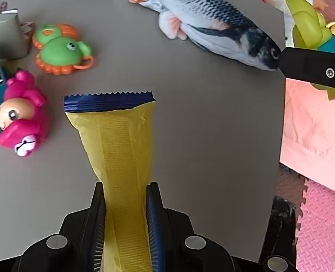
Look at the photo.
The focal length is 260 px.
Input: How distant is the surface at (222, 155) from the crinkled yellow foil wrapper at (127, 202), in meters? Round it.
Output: 0.13 m
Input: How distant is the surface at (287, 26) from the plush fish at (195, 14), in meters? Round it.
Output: 0.67 m
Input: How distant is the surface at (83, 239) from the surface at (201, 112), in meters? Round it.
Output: 0.18 m
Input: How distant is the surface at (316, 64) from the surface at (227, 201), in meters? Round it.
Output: 0.12 m
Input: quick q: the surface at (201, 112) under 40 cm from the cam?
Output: yes
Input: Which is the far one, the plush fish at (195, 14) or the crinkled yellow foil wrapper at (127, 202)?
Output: the plush fish
